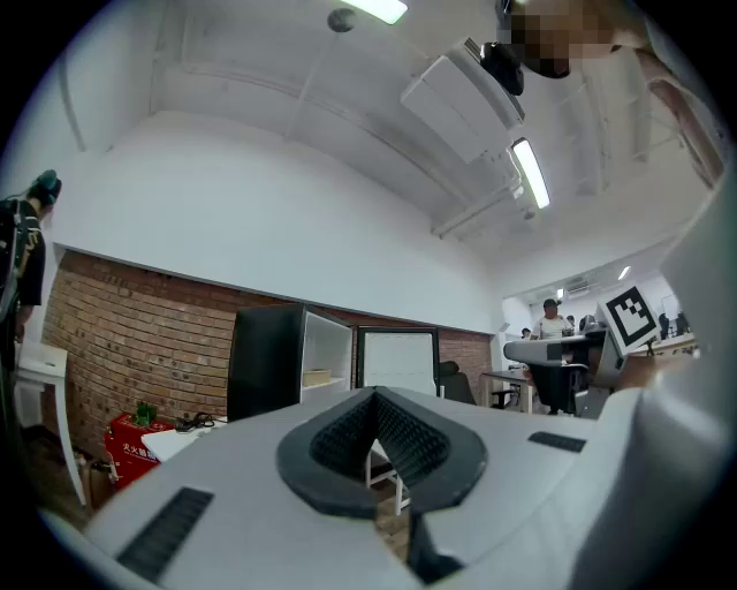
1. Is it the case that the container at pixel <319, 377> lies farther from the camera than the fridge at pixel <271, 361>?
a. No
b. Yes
b
